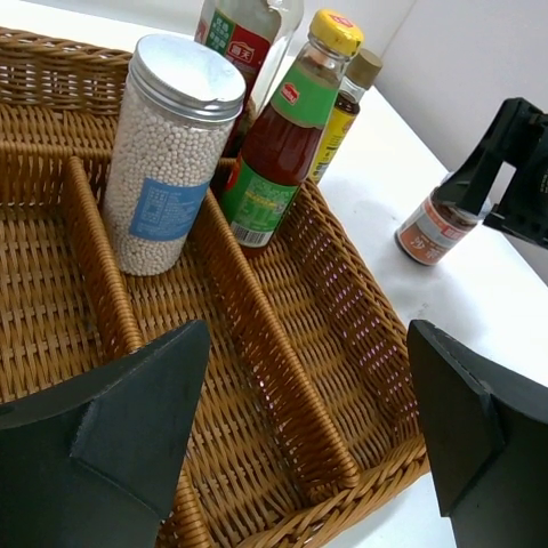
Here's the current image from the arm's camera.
[INFO] the small jar seen at x=185, y=91 distance from lens: 216 mm.
[INFO] lateral correction for the small jar seen at x=185, y=91: 61 mm left.
[INFO] fingertips to the yellow cap along approach axis: 194 mm.
[INFO] hand lateral shift for the yellow cap: 17 mm right.
[INFO] the yellow-capped sauce bottle seen at x=365, y=65 lateral offset from jaws: 46 mm right.
